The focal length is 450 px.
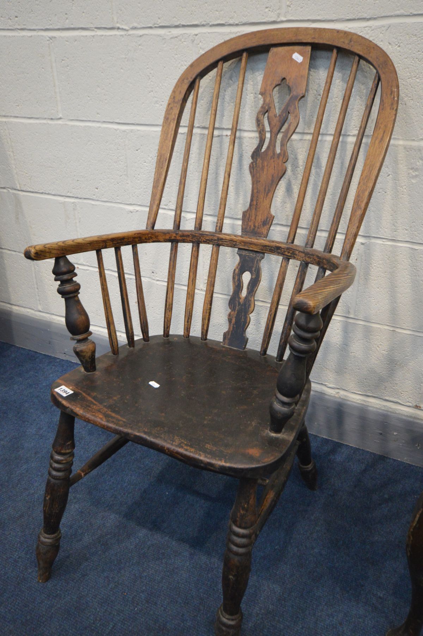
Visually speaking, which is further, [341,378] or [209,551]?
[341,378]

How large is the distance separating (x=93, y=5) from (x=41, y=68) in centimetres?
28

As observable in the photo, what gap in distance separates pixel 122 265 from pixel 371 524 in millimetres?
934

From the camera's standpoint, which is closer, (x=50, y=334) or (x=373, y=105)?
(x=373, y=105)

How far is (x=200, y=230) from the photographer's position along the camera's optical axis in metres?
1.17

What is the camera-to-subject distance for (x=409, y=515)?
4.04 feet

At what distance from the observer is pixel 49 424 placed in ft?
5.04

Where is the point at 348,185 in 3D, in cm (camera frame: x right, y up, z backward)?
(31, 30, -102)

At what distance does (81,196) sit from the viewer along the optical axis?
157 centimetres

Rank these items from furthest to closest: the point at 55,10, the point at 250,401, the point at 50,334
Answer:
1. the point at 50,334
2. the point at 55,10
3. the point at 250,401

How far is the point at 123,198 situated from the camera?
1.49 m

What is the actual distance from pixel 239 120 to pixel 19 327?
1.30 meters

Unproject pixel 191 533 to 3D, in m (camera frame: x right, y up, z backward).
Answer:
(-0.05, -0.56, -1.17)

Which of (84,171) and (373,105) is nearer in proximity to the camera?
(373,105)

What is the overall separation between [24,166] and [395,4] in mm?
1259

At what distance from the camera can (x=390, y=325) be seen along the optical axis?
1.29 meters

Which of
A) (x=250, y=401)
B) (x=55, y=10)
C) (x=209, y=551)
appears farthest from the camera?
(x=55, y=10)

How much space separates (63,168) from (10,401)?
2.78 feet

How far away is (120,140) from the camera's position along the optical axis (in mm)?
1418

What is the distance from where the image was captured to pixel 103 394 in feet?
3.07

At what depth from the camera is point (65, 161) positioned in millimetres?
1544

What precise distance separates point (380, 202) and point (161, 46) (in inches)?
29.0

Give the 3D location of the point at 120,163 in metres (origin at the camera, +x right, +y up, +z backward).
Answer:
(-0.29, 0.49, -1.45)
